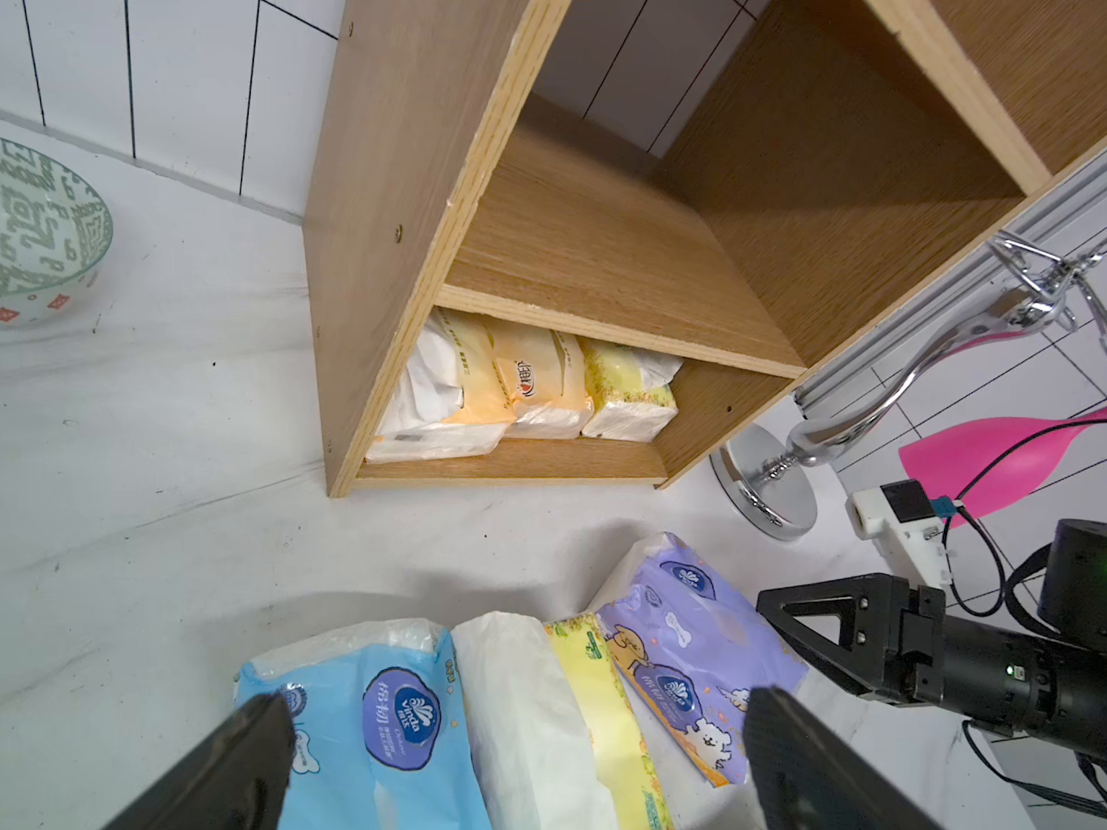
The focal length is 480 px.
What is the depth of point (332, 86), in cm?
35.7
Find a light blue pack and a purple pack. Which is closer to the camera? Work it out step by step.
Light blue pack: pixel (382, 800), depth ≈ 19.6 cm
Purple pack: pixel (694, 647), depth ≈ 30.3 cm
Comparison: 19.6 < 30.3
Closer: light blue pack
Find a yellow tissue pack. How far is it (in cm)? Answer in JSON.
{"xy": [627, 776], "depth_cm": 24.5}
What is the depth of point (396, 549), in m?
0.31
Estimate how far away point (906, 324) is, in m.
0.69
